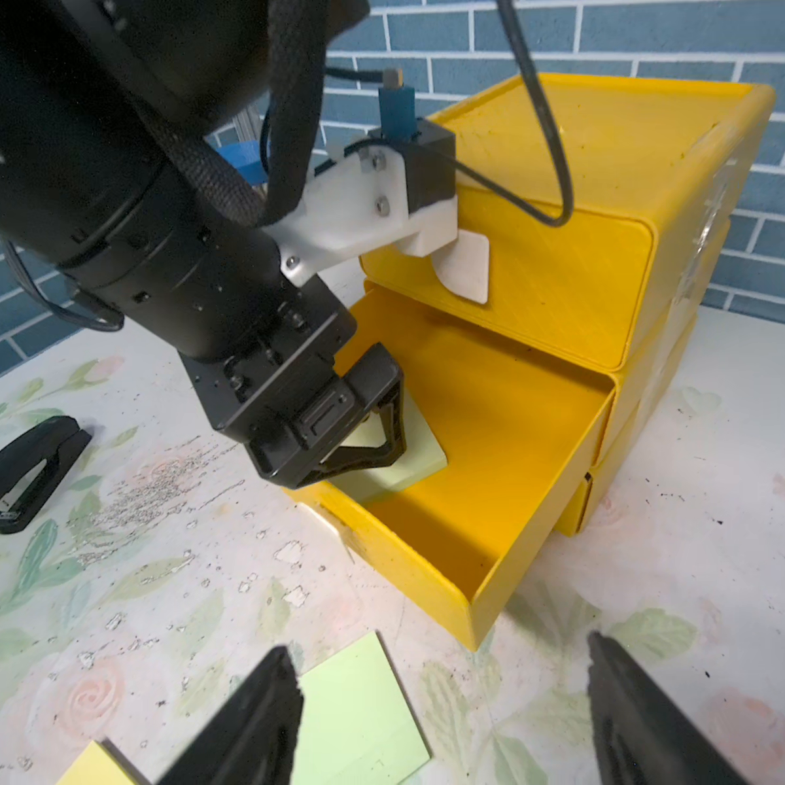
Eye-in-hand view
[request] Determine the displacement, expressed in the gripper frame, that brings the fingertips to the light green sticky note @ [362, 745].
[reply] 4.6 centimeters to the left, 18.9 centimeters down, 8.5 centimeters forward
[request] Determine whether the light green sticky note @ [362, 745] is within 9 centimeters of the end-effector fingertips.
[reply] No
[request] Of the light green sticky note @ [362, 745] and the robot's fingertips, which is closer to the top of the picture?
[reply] The robot's fingertips
